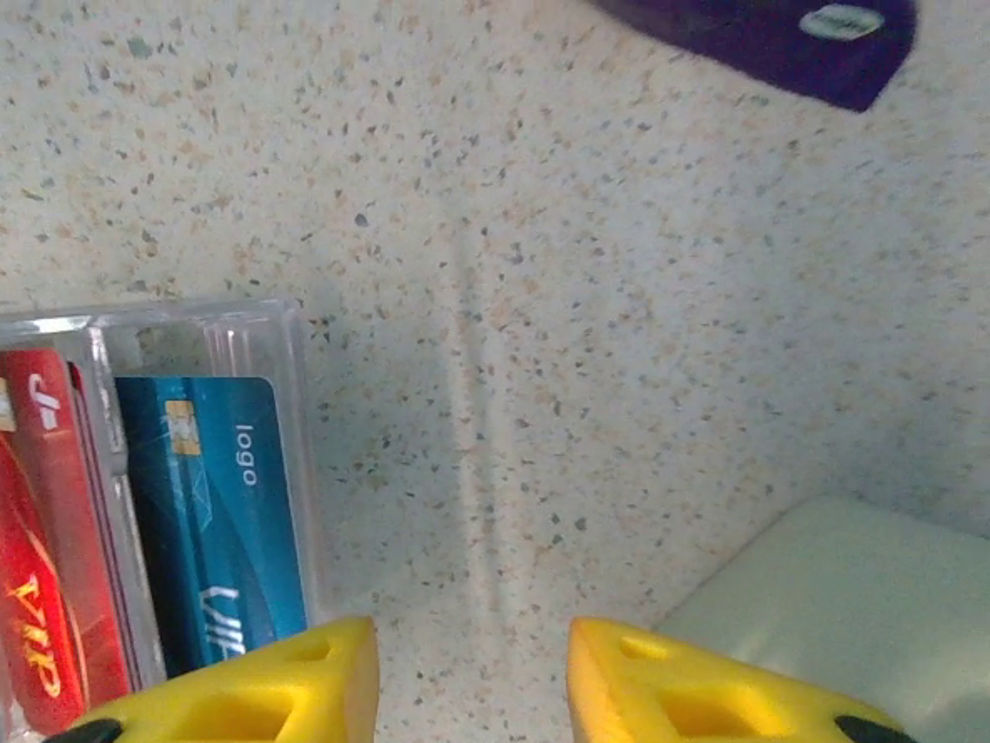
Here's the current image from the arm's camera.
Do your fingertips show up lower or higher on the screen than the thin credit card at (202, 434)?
lower
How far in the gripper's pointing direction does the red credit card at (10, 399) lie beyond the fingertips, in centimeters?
about 4.5 centimeters
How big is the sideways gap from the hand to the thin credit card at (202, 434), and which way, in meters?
left by 0.051 meters
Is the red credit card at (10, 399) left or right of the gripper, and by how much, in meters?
left by 0.089 meters
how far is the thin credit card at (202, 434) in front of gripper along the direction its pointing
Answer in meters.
about 0.041 meters
